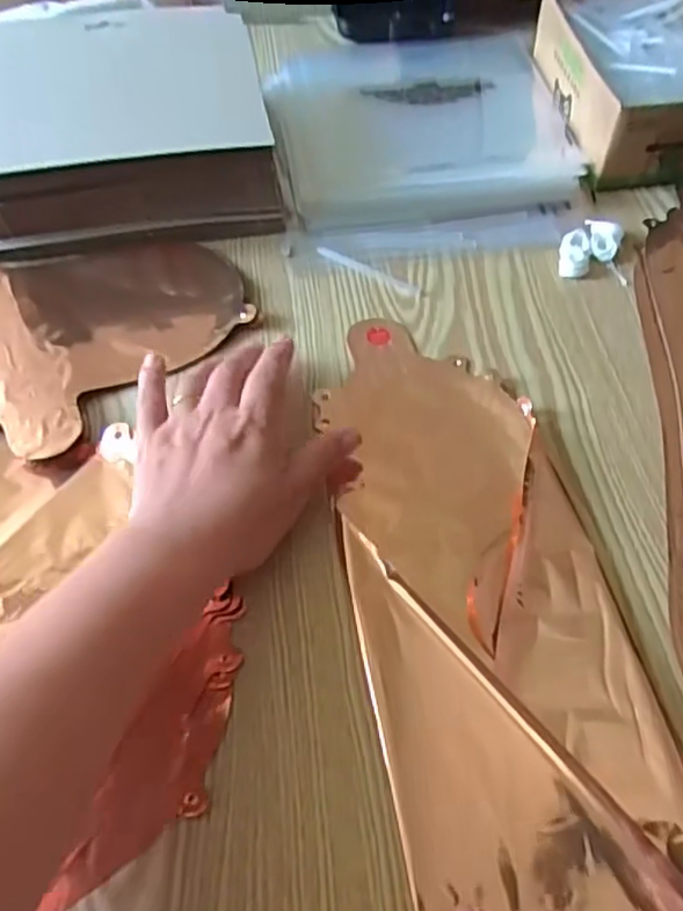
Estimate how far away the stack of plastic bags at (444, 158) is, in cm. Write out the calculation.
Opposite edges: (277, 152), (582, 154)
Real size ≈ 25.4 cm
Size in the image = √((582 − 277)² + (154 − 152)²) = 305 px
Focal length ≈ 730 px
Distance = focal length × real size / size in the image = 730 × 25.4 / 305 = 60.8 cm
